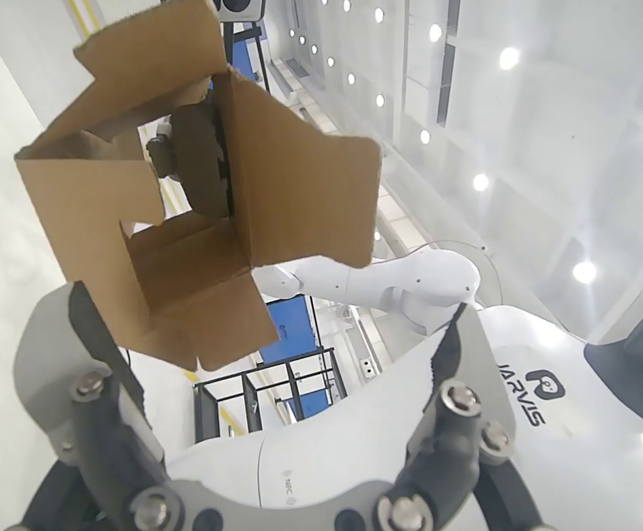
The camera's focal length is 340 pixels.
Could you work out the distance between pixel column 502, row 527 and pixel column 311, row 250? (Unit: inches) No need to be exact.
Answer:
approx. 4 in
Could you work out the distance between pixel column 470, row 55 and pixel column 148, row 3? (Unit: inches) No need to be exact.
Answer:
approx. 141 in
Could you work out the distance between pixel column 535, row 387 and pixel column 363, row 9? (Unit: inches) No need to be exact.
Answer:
approx. 262 in
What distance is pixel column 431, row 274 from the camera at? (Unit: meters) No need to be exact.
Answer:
approx. 0.52 m
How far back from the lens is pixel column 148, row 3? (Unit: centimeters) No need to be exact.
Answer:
approx. 222 cm
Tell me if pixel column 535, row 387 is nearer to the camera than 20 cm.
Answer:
nope
